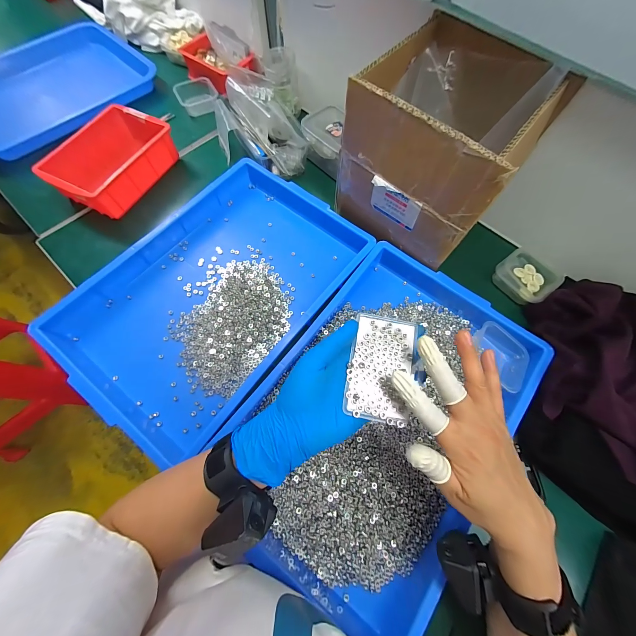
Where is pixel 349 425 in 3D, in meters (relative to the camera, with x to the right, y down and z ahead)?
(0.027, 0.094, 0.235)

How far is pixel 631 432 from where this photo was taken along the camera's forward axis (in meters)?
0.302

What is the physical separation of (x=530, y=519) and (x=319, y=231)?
17.58 inches

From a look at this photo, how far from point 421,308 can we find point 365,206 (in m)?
0.184

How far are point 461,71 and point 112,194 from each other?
554 mm

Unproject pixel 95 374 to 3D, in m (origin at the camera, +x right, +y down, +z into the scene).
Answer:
(-0.305, 0.077, 0.367)

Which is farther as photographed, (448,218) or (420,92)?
(420,92)

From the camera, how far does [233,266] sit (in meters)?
0.447

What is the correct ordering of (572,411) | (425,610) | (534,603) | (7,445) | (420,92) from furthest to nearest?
(7,445)
(420,92)
(572,411)
(425,610)
(534,603)

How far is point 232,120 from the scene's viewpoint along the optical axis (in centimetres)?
49.6

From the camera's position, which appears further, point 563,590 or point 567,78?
point 567,78

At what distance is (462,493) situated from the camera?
204 mm

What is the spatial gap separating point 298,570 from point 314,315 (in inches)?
11.98

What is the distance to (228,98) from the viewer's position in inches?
19.78

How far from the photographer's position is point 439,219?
34.0 cm

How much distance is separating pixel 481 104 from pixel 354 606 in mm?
645

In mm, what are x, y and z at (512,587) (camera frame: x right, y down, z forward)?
(158, 219, 218)

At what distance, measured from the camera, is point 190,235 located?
47.6 cm

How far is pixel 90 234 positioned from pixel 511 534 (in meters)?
0.680

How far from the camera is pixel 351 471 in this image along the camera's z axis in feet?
1.118

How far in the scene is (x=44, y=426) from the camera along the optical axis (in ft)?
3.582

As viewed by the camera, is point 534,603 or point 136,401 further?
point 136,401

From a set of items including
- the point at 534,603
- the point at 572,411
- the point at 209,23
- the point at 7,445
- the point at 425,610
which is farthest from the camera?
the point at 7,445
